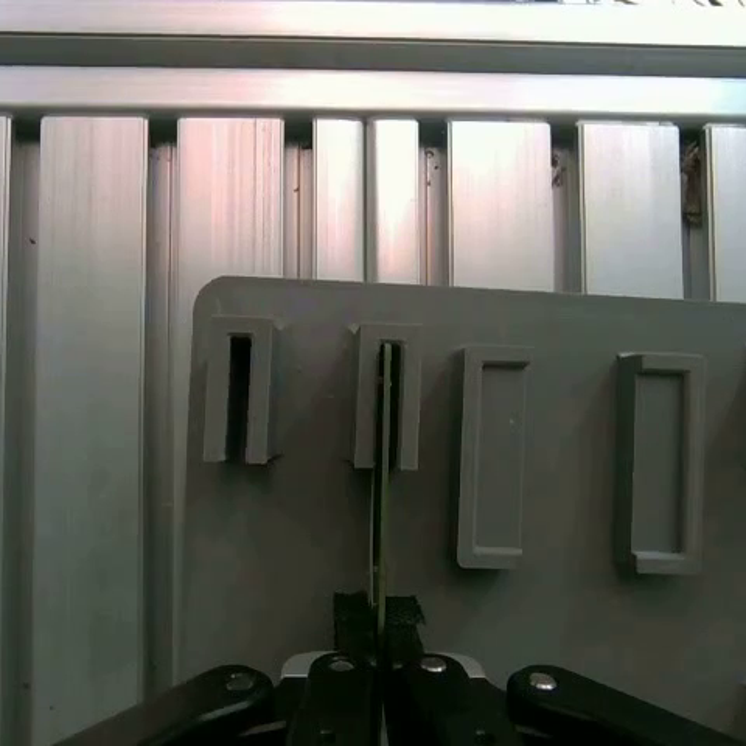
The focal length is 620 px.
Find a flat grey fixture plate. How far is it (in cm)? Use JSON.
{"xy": [289, 546], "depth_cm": 16.8}
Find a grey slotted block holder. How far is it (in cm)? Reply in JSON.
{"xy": [409, 407], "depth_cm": 14.7}
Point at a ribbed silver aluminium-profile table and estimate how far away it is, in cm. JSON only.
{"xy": [87, 310], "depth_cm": 17.7}
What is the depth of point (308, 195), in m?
0.183
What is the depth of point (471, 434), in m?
0.160
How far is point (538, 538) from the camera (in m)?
0.170
